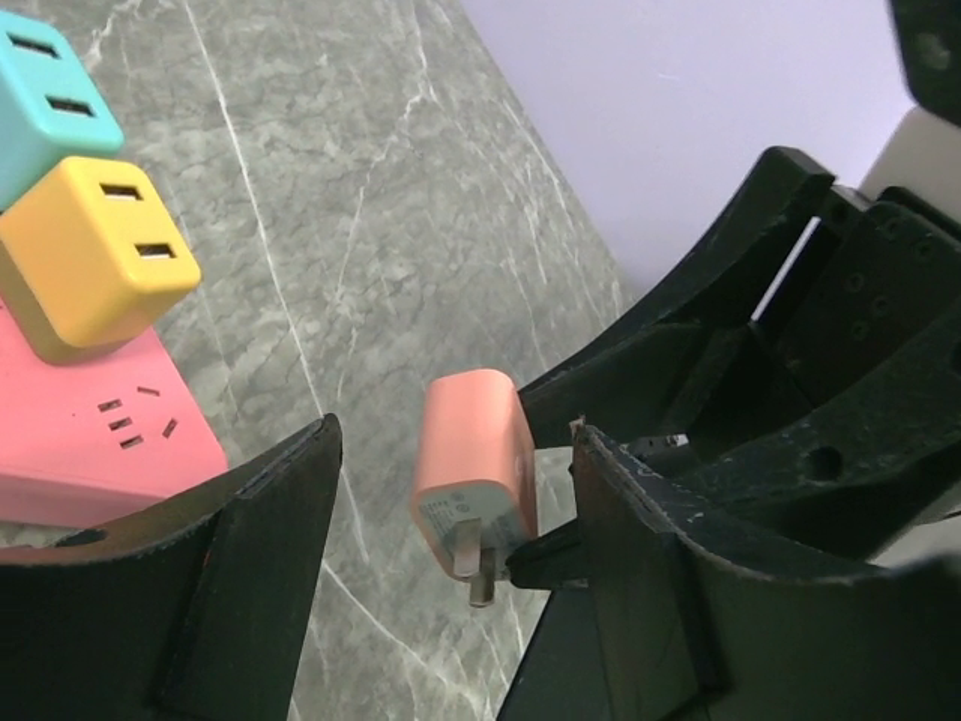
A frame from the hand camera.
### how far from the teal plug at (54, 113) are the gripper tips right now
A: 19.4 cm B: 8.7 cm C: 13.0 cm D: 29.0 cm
C

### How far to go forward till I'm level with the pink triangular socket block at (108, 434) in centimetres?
0.9 cm

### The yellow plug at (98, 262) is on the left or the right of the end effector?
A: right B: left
B

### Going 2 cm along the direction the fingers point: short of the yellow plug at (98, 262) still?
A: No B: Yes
B

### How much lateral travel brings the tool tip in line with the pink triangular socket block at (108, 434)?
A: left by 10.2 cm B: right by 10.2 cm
A

